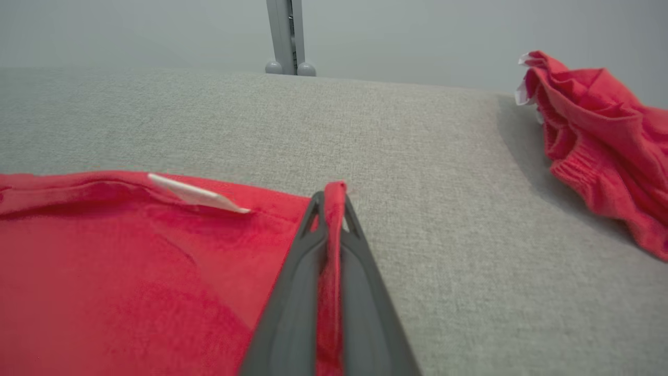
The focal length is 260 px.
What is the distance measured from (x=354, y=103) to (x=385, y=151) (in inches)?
2.87

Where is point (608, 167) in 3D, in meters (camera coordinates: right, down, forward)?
(0.154, -0.010, 0.136)

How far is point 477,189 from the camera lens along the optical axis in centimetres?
16.3

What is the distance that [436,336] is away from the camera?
109mm

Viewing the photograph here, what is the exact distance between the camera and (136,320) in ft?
0.335

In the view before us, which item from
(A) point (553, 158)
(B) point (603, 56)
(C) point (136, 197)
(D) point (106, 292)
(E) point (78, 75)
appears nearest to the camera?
(D) point (106, 292)

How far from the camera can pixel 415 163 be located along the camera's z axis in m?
0.177

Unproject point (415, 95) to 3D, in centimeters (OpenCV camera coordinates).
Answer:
(8.3, -9.0, 25.5)

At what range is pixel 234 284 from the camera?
11.2 cm

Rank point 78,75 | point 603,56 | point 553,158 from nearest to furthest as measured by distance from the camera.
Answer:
point 553,158 → point 78,75 → point 603,56

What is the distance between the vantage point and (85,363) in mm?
92

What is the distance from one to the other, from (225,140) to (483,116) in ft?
0.719

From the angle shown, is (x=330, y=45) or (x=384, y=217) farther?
(x=330, y=45)

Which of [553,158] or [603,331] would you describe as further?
[553,158]

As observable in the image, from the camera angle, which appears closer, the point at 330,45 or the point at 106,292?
the point at 106,292

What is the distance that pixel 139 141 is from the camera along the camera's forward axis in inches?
7.19

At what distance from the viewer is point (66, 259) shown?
0.382ft

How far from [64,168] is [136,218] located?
3.37 inches

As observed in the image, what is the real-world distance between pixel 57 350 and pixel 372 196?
6.25 inches

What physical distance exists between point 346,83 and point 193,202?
197 mm

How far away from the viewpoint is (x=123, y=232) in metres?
0.127

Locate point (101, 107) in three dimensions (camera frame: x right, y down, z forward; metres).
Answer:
(-0.203, -0.068, 0.216)

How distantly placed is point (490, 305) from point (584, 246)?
0.076 meters
